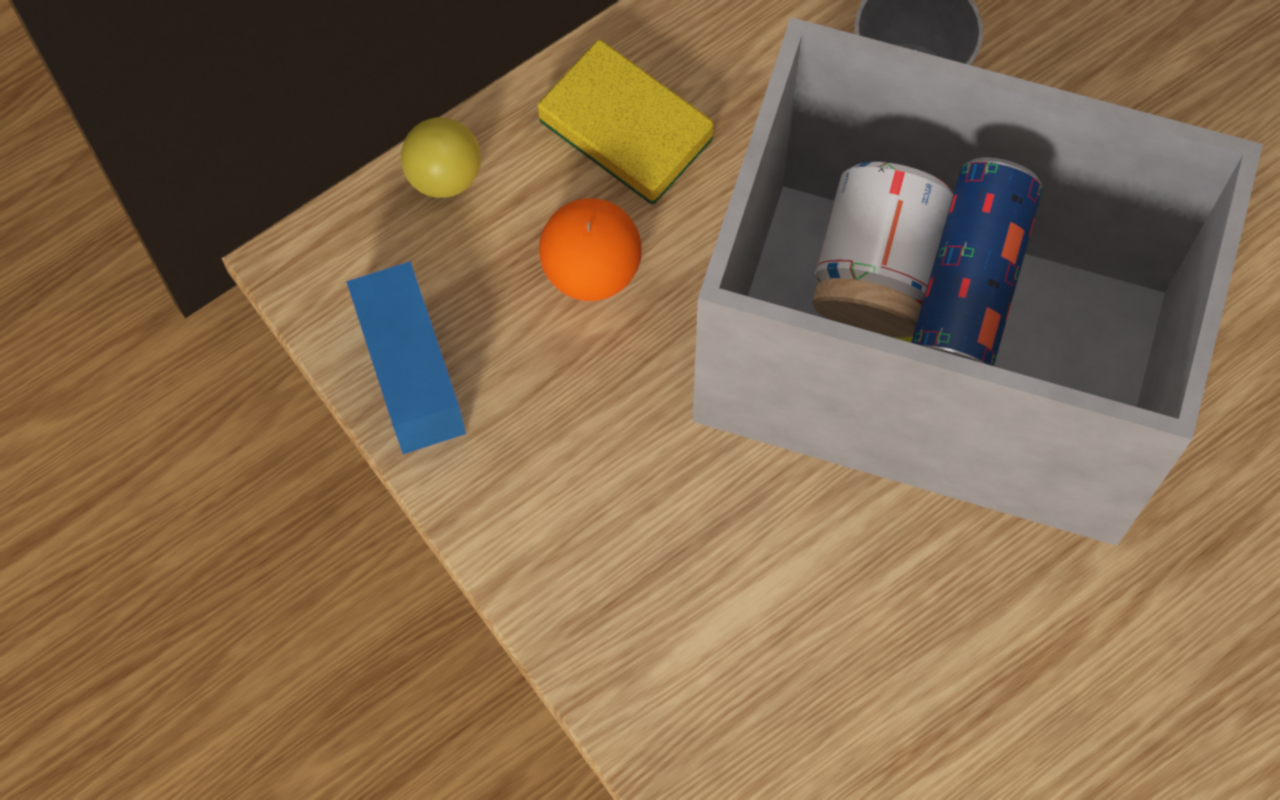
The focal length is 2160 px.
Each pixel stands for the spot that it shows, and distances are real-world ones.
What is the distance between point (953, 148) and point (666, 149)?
0.220 m

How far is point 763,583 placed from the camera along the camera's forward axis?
1.453 m

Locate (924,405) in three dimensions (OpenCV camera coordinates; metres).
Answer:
(0.176, 0.003, 1.333)

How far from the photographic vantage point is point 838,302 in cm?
135.5

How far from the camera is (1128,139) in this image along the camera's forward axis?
134.2 centimetres

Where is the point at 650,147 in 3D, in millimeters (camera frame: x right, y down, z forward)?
(7, -180, 1537)

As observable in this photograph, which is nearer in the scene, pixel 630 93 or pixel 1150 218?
pixel 1150 218

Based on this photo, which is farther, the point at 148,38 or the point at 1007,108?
the point at 148,38

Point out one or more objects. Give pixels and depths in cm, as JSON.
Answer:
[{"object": "jar", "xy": [881, 247], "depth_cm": 134.6}, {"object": "can", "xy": [979, 260], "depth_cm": 132.5}]

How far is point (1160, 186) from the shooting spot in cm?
138.4

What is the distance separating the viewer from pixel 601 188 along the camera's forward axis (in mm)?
1555

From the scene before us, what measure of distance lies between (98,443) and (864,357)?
1.153 metres

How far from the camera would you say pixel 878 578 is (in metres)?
1.454

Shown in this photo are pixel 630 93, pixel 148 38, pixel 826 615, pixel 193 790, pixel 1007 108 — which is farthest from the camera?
pixel 193 790

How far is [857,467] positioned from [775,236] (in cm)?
18.2

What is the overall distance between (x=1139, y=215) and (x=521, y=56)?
3.219ft

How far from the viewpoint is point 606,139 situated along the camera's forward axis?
5.050ft

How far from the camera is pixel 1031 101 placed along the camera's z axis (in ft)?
4.384
